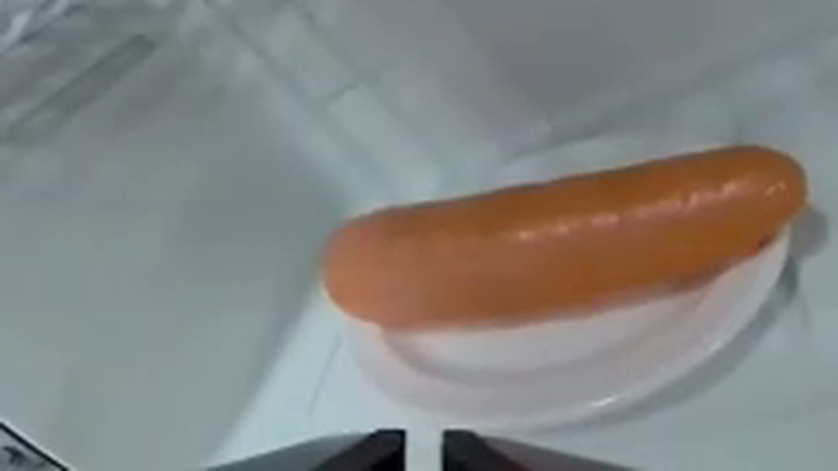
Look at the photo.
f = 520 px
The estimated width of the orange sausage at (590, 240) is 4.3 centimeters.
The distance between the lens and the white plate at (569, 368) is 15.9 centimeters.
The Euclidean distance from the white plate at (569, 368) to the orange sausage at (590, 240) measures 4.2 centimeters.
